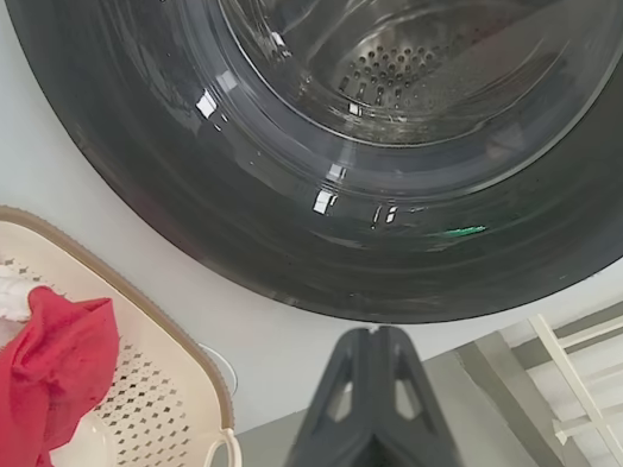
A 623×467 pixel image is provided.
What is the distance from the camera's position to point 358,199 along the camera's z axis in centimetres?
49.6

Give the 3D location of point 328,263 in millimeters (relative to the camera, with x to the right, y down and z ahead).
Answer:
(15, 26, 485)

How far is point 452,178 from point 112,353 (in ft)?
1.01

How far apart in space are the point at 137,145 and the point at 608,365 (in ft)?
5.36

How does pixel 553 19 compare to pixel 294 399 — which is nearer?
pixel 553 19

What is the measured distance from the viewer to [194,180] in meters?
0.46

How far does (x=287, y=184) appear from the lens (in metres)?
0.50

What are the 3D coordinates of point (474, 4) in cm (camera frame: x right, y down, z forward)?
(12.0, -16.6, 42.9)

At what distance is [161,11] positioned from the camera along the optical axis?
424 mm

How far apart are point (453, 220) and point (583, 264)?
0.11 meters

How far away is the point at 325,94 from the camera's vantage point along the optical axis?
0.48 meters

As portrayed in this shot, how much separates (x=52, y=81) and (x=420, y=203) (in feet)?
0.93

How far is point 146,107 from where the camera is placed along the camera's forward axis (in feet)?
1.43

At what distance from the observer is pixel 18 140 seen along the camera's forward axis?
0.49 meters

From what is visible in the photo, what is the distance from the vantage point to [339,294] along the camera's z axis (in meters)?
0.47

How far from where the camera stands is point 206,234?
1.521 feet

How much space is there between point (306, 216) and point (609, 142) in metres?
0.24

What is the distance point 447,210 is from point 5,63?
0.35m

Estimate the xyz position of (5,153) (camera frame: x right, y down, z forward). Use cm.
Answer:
(-24.1, -6.1, 49.3)
